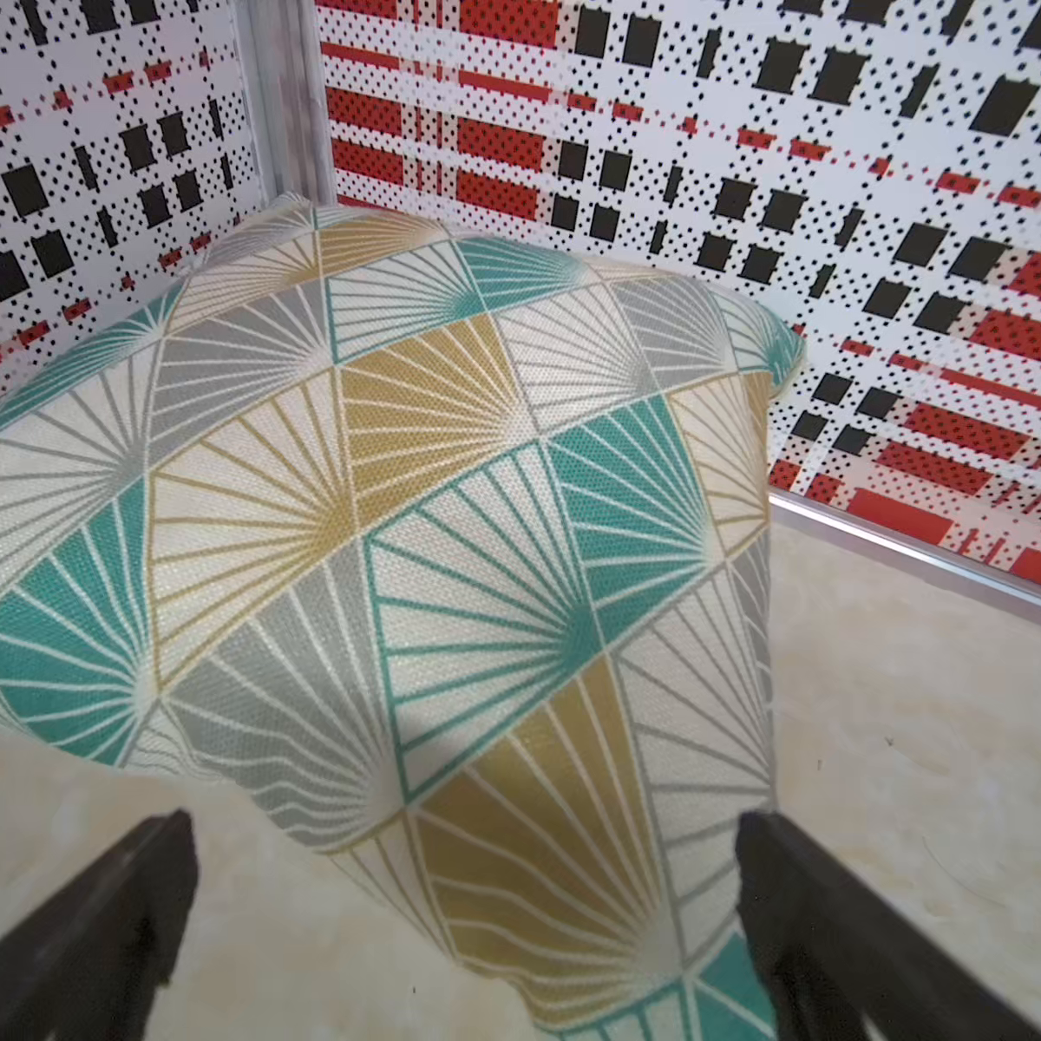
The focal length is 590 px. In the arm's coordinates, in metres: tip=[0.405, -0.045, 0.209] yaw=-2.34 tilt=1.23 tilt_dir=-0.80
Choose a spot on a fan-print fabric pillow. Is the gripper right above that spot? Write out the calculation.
Fan-print fabric pillow: pixel (349, 544)
Where the gripper would land: (417, 1007)
Gap right in the picture ≈ -0.032 m
Gap up in the picture ≈ 0.090 m
Picture right, in the arm's axes = (cos(yaw), sin(yaw)) = (cos(-2.34), sin(-2.34)) = (-0.696, -0.718)
Picture up, in the arm's axes = (-sin(yaw), cos(yaw)) = (0.718, -0.696)
Move = gap right × picture right + gap up × picture up = -0.032 × (-0.696, -0.718) + 0.090 × (0.718, -0.696) = (0.087, -0.040) m
Goal = tip + move = (0.405, -0.045) + (0.087, -0.040) = (0.492, -0.085) m
Length of the move = √(0.087² + (-0.040)²) = 0.096 m
Lined up (within 0.02 m)? 0.096 ≥ 0.02, so no
